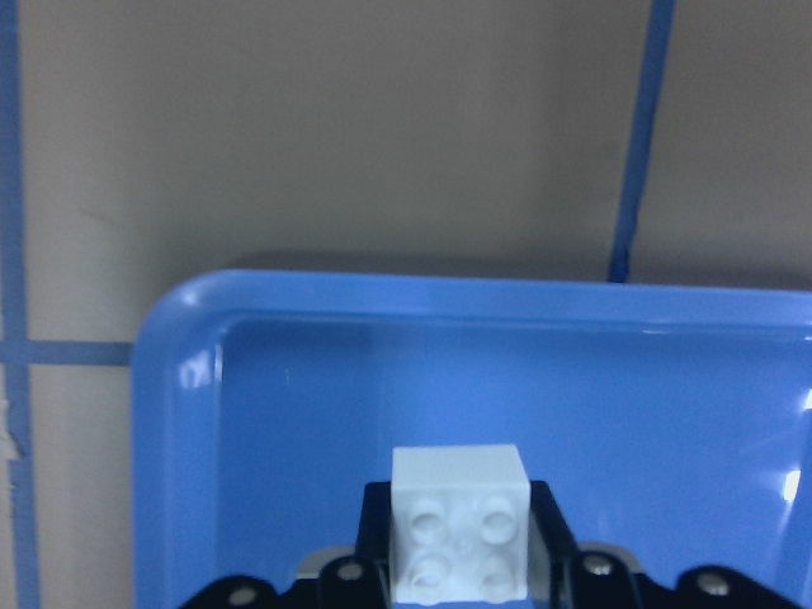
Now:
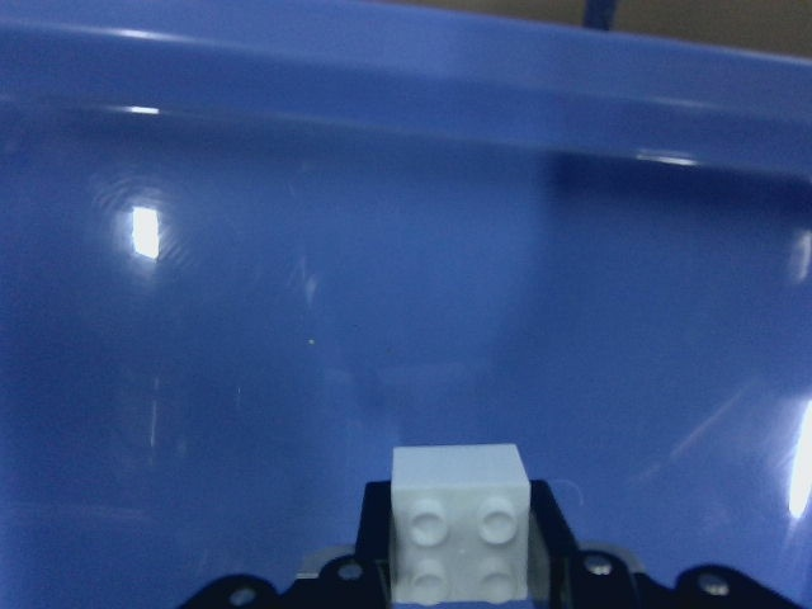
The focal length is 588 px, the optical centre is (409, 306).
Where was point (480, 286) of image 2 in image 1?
[546, 418]
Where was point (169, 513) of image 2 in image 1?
hidden
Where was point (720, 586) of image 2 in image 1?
on the gripper
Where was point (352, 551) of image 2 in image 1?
on the gripper
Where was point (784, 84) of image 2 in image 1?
[741, 302]
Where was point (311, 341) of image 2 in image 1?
hidden
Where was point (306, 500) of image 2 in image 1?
hidden
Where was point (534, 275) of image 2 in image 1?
[582, 409]
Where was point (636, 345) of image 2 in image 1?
[652, 449]
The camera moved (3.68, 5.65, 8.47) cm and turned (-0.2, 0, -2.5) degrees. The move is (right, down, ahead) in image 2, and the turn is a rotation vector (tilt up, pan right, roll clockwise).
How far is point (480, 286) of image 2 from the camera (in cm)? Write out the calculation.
Match in image 1: (546, 418)
Lens distortion: small
Without the rotation = (546, 418) rotated by (0.2, 0, 2.5) degrees = (541, 422)
Disparity in y = 422 - 286 = 136 px
Pixels from centre = 422 - 306 = 116 px
Depth = (focal length · move down - pixels from centre · move ahead) / disparity = (588 · 5.65 - 116 · 8.47) / 136 = (3322.2 - 982.52) / 136 = 2339.68 / 136 = 17.2 cm
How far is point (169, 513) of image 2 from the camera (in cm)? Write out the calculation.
Match in image 1: hidden, so can't triangulate
Estimated depth ≈ 17.9 cm
